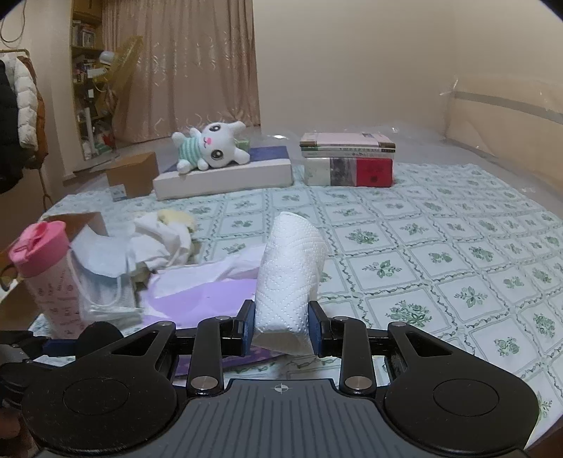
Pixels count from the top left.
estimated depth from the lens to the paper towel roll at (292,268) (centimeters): 15.0
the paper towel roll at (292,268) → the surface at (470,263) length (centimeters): 33.6
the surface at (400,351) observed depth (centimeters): 6.8
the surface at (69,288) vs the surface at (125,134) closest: surface at (69,288)
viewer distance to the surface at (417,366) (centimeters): 5.9
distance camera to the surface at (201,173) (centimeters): 60.7
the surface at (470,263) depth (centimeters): 32.7
